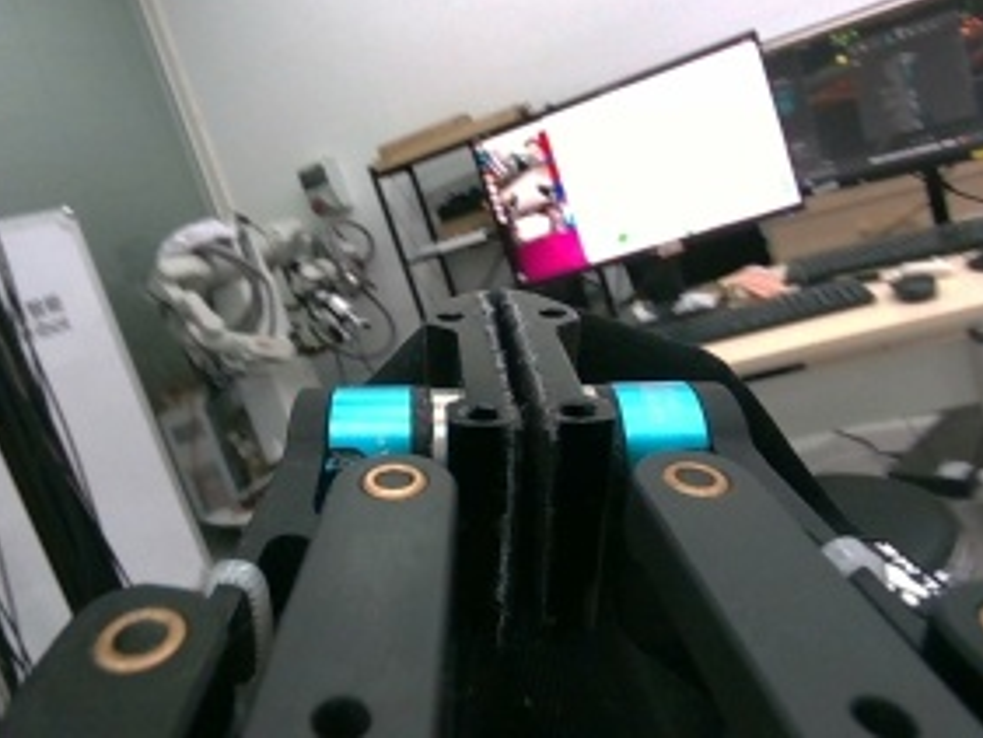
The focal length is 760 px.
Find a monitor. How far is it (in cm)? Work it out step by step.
Pixel: (648, 166)
Opposite edges: (492, 203), (774, 120)
Span in the image = √((774 − 492)² + (203 − 120)²) = 294 px
True span ≈ 59.9 cm
Distance = focal length × true span / span in the image = 760 × 59.9 / 294 = 154.8 cm
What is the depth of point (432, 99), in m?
3.160
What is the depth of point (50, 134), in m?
3.179
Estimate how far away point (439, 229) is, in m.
3.368
